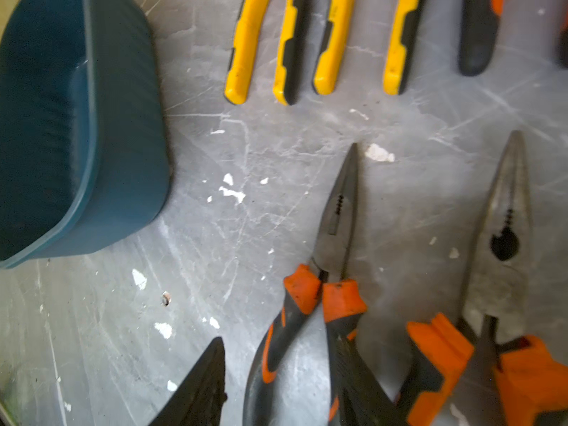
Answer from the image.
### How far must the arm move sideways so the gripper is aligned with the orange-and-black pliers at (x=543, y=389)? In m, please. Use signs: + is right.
0.088

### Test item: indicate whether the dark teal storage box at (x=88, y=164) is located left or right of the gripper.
left

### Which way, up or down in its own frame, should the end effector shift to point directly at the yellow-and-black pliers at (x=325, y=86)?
up

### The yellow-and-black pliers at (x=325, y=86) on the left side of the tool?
no

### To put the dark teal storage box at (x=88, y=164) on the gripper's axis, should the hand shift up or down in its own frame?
up

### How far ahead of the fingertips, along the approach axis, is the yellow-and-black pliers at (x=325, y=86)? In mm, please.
93

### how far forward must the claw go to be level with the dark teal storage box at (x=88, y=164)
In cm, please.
7.3

